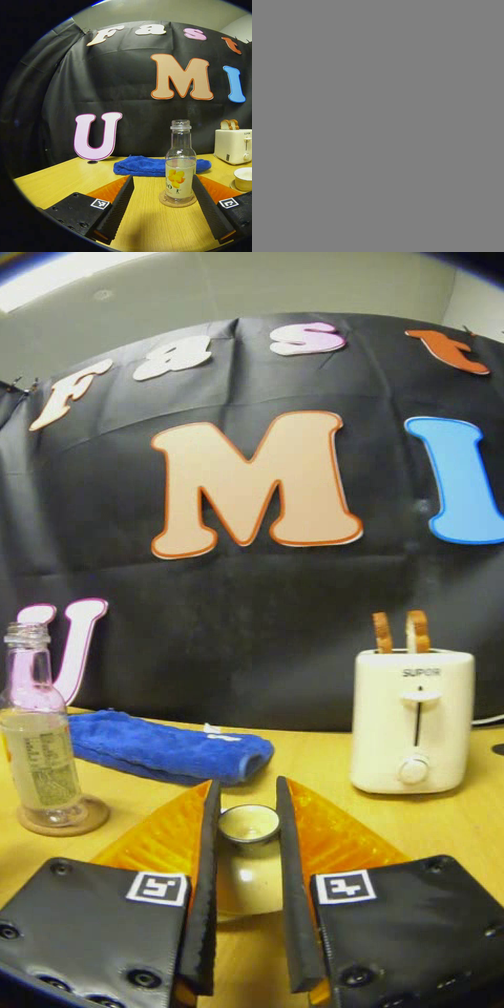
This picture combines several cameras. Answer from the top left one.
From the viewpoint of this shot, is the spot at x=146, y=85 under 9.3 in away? No.
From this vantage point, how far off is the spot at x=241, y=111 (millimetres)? 440 mm.
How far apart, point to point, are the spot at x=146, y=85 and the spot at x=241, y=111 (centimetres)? 67.7 cm.
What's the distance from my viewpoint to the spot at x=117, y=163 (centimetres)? 38.8 cm.
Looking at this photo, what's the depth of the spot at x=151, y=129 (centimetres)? 60.3 cm.
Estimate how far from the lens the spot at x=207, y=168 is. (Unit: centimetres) 28.7 cm.
